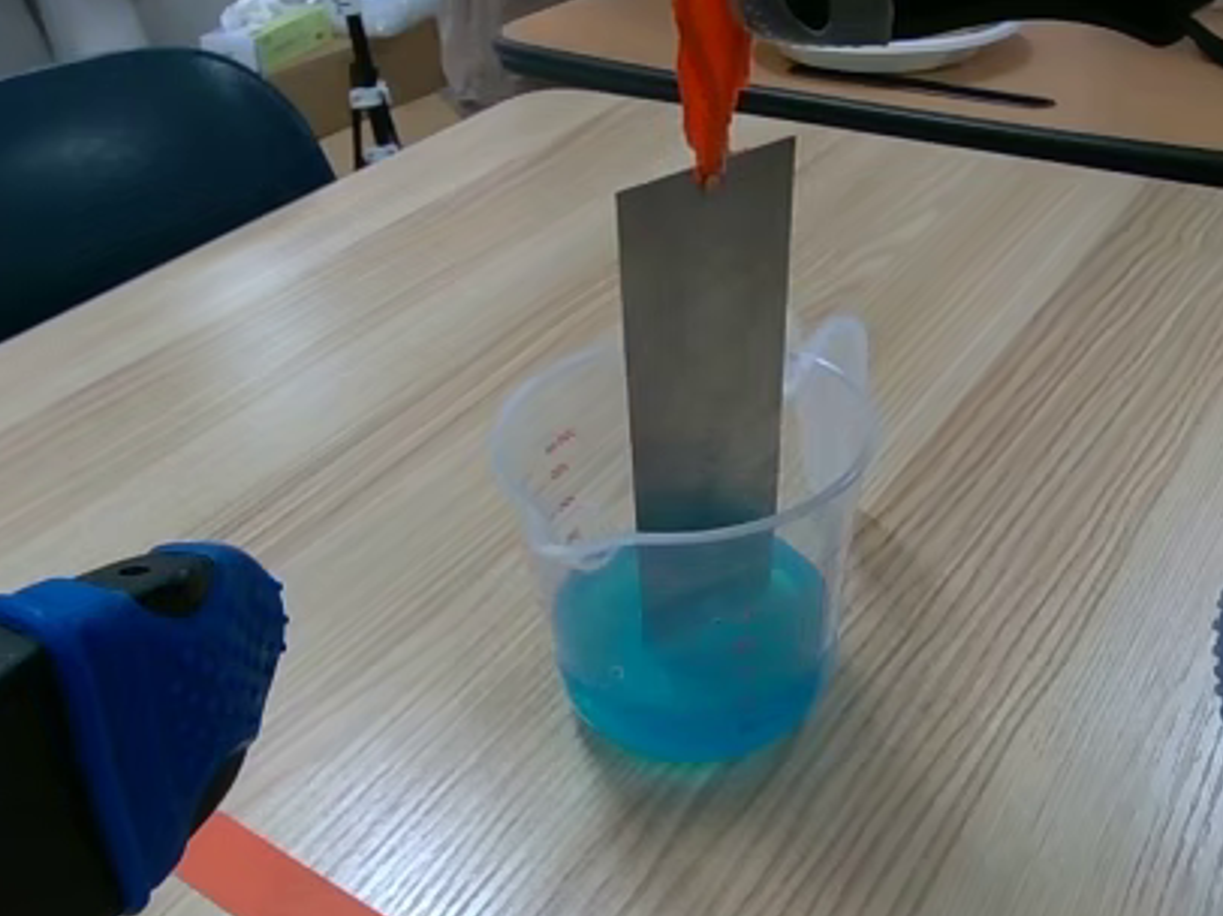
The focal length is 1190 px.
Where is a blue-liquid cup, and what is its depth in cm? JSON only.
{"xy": [712, 679], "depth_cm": 29.1}
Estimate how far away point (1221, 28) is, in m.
0.772
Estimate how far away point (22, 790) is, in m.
0.080
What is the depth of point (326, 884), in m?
0.290
